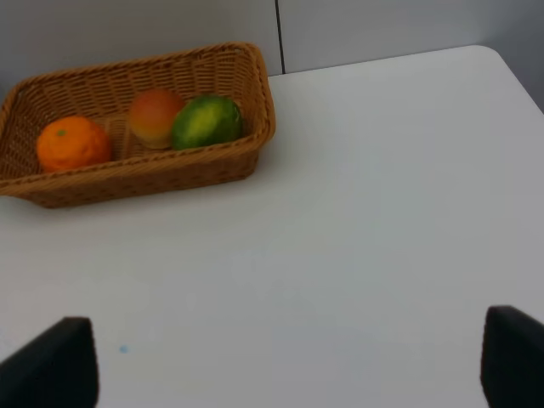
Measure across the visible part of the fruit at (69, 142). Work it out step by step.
Physical size ≈ 6.9 cm
Edges: (37, 149), (107, 135)
Size in the image = √((107 - 37)² + (149 - 135)²) = 71 px
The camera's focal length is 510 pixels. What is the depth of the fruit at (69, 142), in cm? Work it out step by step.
Distance from the camera = focal length × physical size / size in the image = 510 × 6.9 / 71 = 49.6 cm
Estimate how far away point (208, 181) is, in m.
0.531
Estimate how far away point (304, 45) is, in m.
0.641
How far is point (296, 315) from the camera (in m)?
0.424
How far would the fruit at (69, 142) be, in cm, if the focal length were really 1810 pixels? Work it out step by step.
Distance from the camera = focal length × physical size / size in the image = 1810 × 6.9 / 71 = 175.9 cm
